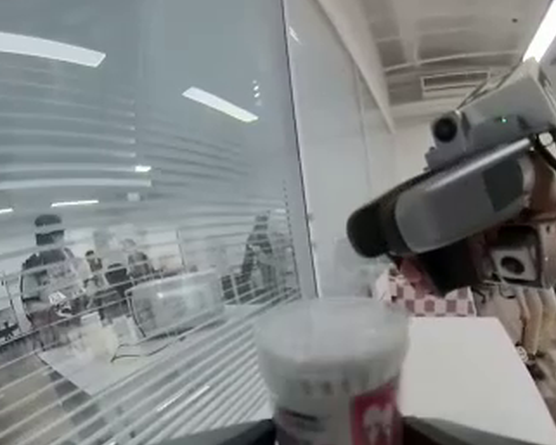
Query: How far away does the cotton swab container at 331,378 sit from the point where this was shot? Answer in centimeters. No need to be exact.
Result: roughly 6 centimetres
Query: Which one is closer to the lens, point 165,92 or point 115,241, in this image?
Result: point 115,241
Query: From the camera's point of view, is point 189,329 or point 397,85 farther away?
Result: point 397,85
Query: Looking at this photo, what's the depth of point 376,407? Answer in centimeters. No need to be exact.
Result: roughly 6 centimetres
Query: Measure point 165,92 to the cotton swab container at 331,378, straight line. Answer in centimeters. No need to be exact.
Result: roughly 53 centimetres
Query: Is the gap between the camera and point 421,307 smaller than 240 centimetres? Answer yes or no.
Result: yes
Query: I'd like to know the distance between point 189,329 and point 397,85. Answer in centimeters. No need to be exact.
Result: roughly 382 centimetres
